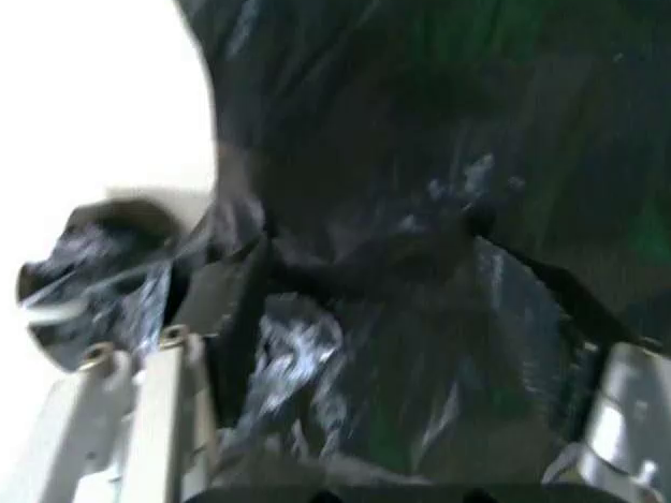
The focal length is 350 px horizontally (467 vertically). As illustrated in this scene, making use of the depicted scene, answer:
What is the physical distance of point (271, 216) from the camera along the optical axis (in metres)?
0.15

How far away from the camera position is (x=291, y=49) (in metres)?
0.13

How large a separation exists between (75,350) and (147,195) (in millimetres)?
56

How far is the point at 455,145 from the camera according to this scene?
0.14 meters

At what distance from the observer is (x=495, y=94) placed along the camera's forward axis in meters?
0.14

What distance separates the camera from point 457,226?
0.15m

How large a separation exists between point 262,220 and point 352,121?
0.160ft

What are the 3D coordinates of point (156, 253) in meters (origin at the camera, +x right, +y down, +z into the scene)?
(-0.075, 0.001, 0.144)

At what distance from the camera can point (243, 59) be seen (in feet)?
0.43

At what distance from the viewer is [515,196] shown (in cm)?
14.6

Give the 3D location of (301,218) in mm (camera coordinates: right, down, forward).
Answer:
(-15, -11, 152)

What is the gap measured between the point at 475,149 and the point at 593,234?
5.8 centimetres

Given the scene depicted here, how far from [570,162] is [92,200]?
206mm

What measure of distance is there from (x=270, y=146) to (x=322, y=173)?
23 mm

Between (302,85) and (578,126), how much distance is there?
0.356 feet

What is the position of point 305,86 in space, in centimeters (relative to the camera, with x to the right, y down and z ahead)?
(-1.2, -4.9, 13.7)

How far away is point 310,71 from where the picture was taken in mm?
135

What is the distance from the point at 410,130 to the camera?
0.466 feet
